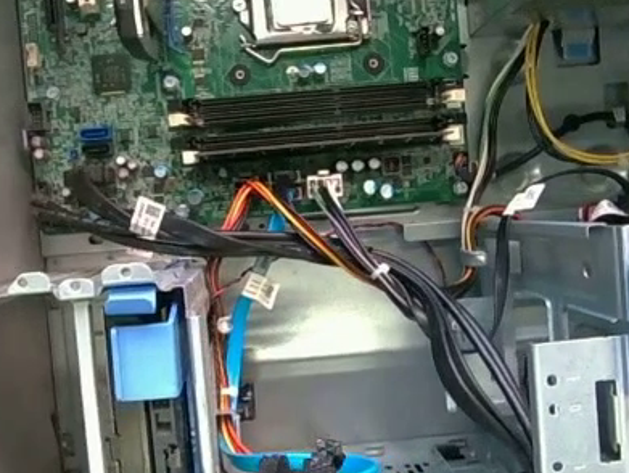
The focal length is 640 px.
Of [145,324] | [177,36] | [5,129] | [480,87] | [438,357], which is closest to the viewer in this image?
[145,324]

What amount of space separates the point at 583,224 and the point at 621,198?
96 millimetres

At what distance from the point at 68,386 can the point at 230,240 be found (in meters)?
0.156

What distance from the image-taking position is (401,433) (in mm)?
387

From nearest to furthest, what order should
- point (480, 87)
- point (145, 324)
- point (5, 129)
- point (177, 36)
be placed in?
point (145, 324)
point (5, 129)
point (177, 36)
point (480, 87)

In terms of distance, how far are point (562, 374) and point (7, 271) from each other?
9.66 inches

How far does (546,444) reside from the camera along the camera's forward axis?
0.225 metres

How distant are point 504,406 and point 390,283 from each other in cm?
7.3

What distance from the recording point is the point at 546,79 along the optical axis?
1.245 ft

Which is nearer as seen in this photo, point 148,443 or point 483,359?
point 148,443

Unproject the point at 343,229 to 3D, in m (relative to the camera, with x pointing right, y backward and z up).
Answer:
(0.014, -0.312, 0.004)

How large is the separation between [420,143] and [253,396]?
0.174 metres

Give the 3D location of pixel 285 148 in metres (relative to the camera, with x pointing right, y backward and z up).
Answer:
(-0.016, -0.344, 0.047)

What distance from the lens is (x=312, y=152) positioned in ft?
1.150

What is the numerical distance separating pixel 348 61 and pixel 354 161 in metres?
0.058

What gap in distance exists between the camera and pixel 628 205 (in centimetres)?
32.0

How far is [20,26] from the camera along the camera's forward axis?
0.344 m

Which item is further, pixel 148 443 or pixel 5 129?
pixel 5 129

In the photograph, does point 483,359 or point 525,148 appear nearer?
point 483,359

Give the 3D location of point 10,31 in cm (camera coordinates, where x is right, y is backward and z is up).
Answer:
(-16.6, -33.2, 11.2)

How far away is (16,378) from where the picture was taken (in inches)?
11.99

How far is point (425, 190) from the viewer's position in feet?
1.202

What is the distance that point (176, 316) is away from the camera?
22.7 cm
